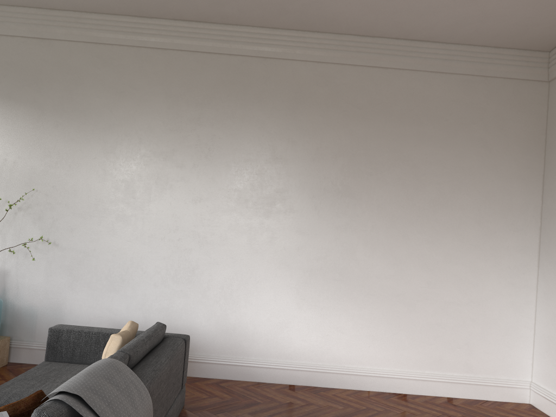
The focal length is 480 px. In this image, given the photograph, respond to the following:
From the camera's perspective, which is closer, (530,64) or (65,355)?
(65,355)

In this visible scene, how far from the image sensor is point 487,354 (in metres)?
5.40

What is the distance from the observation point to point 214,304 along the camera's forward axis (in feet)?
17.7

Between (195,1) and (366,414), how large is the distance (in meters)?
4.49

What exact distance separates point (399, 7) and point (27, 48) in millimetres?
4129

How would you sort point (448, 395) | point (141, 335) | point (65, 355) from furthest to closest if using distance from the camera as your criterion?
1. point (448, 395)
2. point (65, 355)
3. point (141, 335)

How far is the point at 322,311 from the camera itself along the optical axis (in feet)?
17.7

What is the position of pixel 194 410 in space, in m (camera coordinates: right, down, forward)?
(-0.75, 1.72, 4.31)

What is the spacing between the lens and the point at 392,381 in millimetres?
5365

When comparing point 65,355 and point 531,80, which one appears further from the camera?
point 531,80

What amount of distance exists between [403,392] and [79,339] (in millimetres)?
3455

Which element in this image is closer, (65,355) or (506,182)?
(65,355)

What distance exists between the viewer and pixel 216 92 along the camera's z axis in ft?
18.0

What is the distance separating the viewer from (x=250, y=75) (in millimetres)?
5505

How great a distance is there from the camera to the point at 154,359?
350cm

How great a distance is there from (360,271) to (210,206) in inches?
72.5

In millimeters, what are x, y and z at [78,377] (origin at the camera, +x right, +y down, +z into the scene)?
(-1027, 816, 2477)

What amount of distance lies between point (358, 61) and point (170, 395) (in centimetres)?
403

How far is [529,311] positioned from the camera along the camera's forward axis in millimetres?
5429

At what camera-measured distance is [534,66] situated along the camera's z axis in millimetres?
5521

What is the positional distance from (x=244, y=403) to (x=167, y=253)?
183 cm

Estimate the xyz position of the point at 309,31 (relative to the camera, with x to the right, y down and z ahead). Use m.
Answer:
(0.36, -2.15, 5.51)

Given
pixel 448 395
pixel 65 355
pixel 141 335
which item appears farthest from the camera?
pixel 448 395
